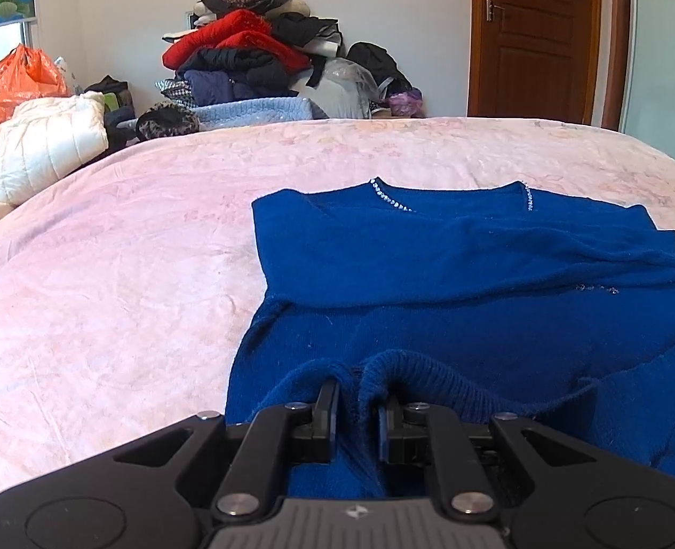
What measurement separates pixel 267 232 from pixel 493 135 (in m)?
0.519

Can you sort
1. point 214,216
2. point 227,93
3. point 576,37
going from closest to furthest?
point 214,216 → point 227,93 → point 576,37

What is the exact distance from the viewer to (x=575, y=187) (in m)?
0.481

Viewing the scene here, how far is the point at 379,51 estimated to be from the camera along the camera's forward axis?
6.860ft

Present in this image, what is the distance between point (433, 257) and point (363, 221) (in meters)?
0.078

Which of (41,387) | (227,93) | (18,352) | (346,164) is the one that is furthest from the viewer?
(227,93)

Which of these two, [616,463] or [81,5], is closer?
[616,463]

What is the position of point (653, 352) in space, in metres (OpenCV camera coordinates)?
(0.236, 0.056, 0.226)

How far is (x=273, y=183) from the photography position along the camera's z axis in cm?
50.8

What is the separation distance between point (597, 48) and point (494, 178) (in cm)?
252.3

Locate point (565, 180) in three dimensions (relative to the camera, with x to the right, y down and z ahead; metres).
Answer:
(0.331, -0.141, 0.504)

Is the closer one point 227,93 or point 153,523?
point 153,523

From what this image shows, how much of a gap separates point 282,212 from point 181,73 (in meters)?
1.783

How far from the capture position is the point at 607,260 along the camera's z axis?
0.307 meters

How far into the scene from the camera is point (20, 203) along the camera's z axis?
0.613 m

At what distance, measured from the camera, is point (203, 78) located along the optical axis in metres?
1.611

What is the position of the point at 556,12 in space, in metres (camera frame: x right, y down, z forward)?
(1.376, -1.721, 1.877)

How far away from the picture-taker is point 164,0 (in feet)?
6.578

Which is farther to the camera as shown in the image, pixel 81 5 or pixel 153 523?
pixel 81 5

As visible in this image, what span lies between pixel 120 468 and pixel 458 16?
268.1 centimetres

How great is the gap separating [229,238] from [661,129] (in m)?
1.446

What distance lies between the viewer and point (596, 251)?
31.1 cm

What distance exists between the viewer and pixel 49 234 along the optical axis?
44.4cm
